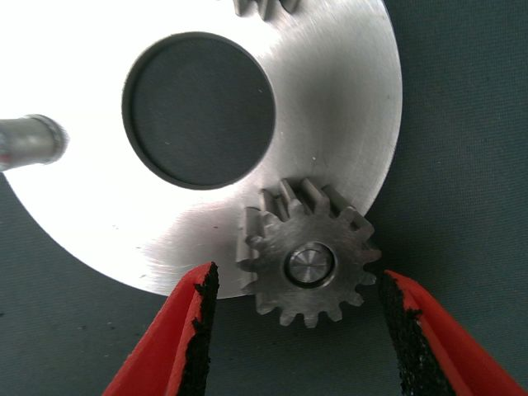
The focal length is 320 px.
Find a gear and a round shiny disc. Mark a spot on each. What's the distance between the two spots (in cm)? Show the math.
Gear: at (305, 245), depth: about 9.1 cm
Round shiny disc: at (142, 228), depth: about 11.2 cm
Gap across the image: about 5.5 cm
Depth gap = 11.2 - 9.1 = 2.1 cm
Straight-line distance = sqrt(gap across the image^2 + depth gap^2) = sqrt(5.5^2 + 2.1^2) = 5.9 cm
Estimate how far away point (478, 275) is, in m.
0.139
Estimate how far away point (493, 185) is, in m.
0.128
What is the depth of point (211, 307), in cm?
9.6
